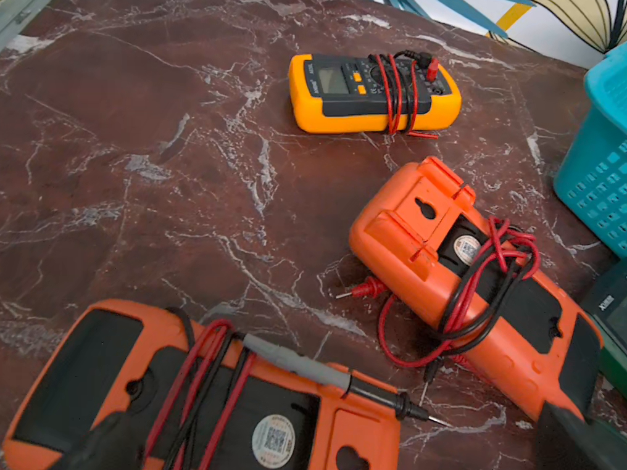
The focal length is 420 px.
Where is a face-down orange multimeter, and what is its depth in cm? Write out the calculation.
Position in the image: (422, 243)
Opposite edges: (376, 194), (594, 381)
Apparent size = sqrt((594 - 376)^2 + (381 - 194)^2) = 287 px
Real size: about 16.6 cm
Distance = focal length * real size / apparent size = 420 * 16.6 / 287 = 24.3 cm
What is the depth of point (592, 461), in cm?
7.3
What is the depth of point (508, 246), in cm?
27.4
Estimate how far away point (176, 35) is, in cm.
38.0
